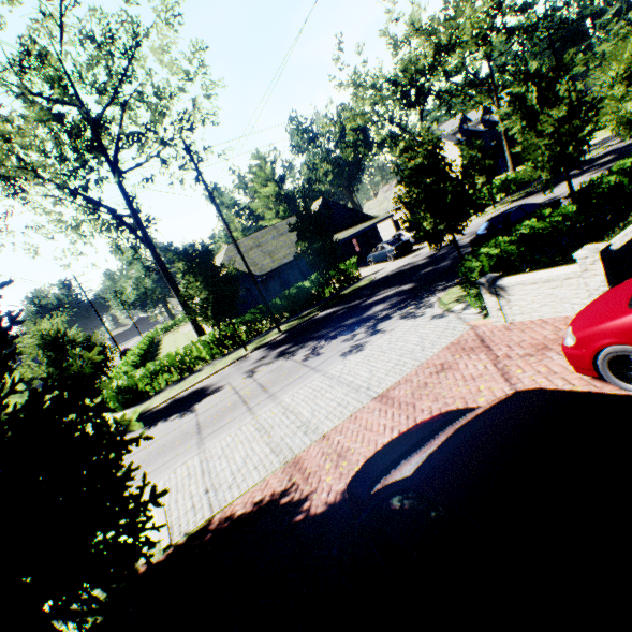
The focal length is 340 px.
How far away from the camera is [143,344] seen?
43.4 metres

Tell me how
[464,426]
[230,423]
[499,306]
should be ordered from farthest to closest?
[230,423] > [499,306] > [464,426]

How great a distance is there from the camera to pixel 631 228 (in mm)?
7178

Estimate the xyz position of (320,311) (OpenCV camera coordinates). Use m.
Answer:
(0.28, -0.26, 21.81)

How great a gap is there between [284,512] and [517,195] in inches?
1322

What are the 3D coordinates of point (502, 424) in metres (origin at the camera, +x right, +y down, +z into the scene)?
(1.34, 0.78, 2.47)

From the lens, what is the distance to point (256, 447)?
911cm

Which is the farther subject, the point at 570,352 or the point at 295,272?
the point at 295,272

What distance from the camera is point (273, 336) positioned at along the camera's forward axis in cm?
2118

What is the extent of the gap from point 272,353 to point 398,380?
9.73 m

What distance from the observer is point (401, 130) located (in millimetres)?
31784

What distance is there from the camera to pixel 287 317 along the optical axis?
2519 centimetres

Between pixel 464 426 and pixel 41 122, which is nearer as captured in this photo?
pixel 464 426

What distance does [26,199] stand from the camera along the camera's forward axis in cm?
2090

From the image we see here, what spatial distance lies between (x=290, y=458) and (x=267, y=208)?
231ft

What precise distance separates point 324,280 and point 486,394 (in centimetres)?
1973

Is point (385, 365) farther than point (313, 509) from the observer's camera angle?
Yes

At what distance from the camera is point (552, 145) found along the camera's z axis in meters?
15.9

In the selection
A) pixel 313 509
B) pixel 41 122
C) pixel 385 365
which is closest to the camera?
pixel 313 509

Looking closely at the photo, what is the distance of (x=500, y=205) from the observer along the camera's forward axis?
2956 cm

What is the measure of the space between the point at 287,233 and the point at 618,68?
28.1 metres

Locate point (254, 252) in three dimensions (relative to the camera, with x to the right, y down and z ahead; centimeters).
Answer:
(-645, -666, 3626)

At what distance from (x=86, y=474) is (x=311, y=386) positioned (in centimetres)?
675
